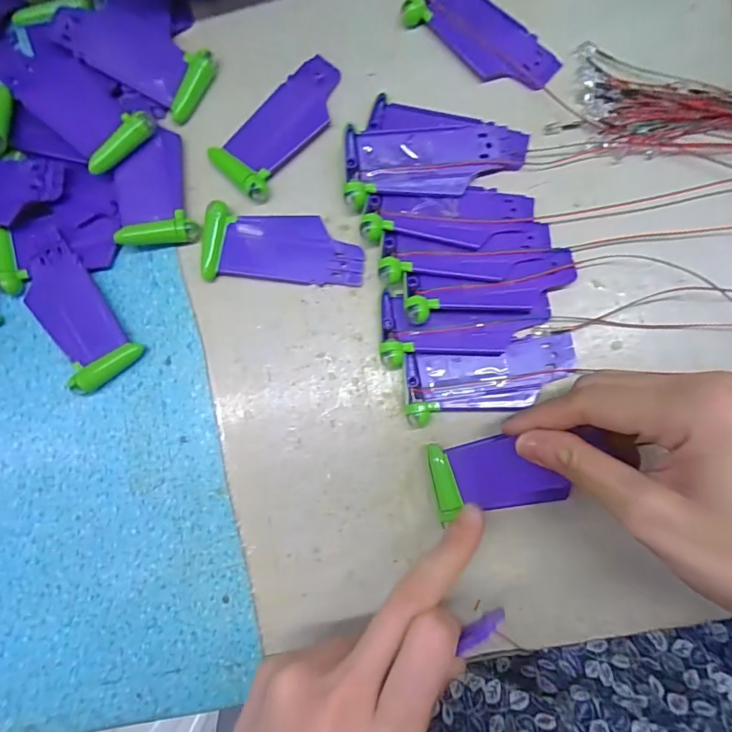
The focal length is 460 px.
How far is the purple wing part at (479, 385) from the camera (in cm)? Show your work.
Edge pixels: (406, 391), (574, 366)
True size ≈ 9.0 cm
Size in the image = √((574 − 406)² + (391 − 366)²) = 170 px
Depth = focal length × true size / size in the image = 460 × 9.0 / 170 = 24.4 cm
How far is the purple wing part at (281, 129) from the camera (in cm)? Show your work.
Edge pixels: (229, 180), (339, 70)
True size ≈ 9.0 cm
Size in the image = √((339 − 229)² + (180 − 70)²) = 156 px
Depth = focal length × true size / size in the image = 460 × 9.0 / 156 = 26.5 cm
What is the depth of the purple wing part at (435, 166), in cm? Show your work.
Edge pixels: (345, 169), (523, 164)
True size ≈ 9.8 cm
Size in the image = √((523 − 345)² + (169 − 164)²) = 178 px
Depth = focal length × true size / size in the image = 460 × 9.8 / 178 = 25.3 cm
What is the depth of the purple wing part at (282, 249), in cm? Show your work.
Edge pixels: (201, 244), (363, 249)
True size ≈ 9.1 cm
Size in the image = √((363 − 201)² + (249 − 244)²) = 162 px
Depth = focal length × true size / size in the image = 460 × 9.1 / 162 = 25.8 cm
